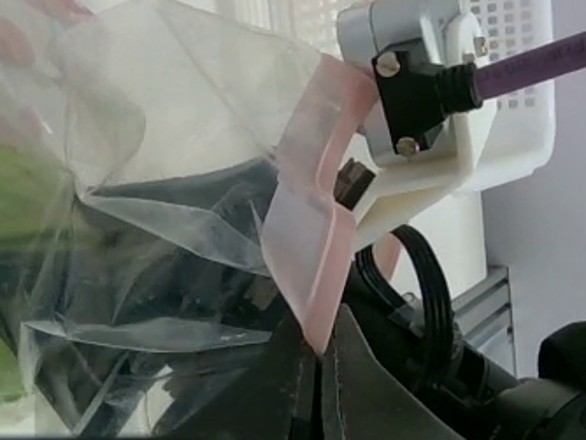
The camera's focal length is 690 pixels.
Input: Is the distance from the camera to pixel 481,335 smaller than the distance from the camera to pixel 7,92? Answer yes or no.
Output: no
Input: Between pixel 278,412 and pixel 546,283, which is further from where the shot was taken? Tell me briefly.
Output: Probably pixel 546,283.
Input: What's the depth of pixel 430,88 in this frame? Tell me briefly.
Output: Depth: 6.1 inches.
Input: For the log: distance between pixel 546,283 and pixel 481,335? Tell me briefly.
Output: Approximately 4.0 inches.
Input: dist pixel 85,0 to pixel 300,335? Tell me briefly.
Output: Close to 10.8 inches.
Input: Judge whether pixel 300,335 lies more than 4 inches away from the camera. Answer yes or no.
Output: yes
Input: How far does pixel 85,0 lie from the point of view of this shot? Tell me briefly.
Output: Approximately 13.5 inches.
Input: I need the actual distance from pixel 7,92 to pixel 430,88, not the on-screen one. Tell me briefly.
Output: It comes to 8.6 inches.
